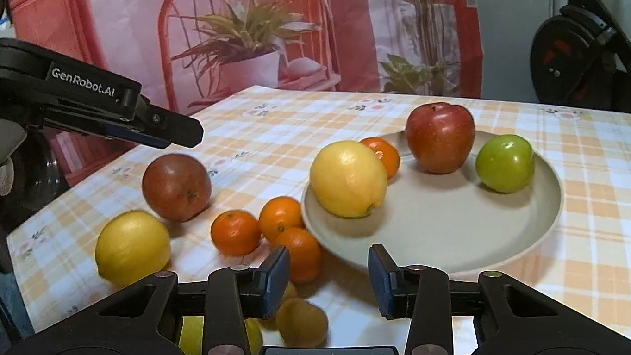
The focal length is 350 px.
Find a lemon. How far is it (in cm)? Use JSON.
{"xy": [348, 176], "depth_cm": 23.8}
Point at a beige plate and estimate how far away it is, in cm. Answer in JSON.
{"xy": [446, 222], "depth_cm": 23.7}
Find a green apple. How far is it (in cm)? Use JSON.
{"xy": [505, 162], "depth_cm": 23.1}
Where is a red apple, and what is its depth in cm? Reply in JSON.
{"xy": [440, 130], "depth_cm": 25.8}
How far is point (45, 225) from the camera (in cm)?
34.1
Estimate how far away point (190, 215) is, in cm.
29.1
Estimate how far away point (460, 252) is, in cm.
20.9
